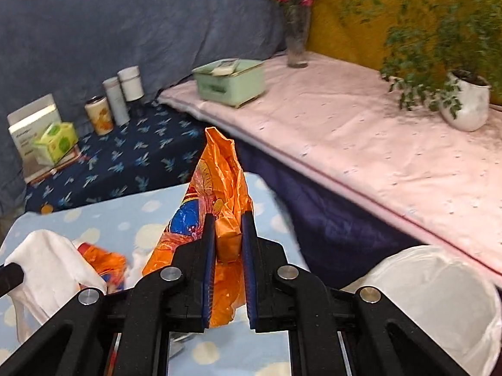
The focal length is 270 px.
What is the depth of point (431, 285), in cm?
30.7
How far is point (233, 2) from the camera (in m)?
1.032
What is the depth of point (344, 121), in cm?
63.4
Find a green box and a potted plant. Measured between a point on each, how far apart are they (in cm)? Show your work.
Green box: pixel (236, 89), depth ~ 74.1 cm
Potted plant: pixel (439, 46), depth ~ 50.5 cm
Difference across the image ~ 55.4 cm
Depth difference = 74.1 - 50.5 = 23.6 cm
Straight-line distance = sqrt(difference across the image**2 + depth difference**2) = sqrt(55.4**2 + 23.6**2) = 60.2 cm
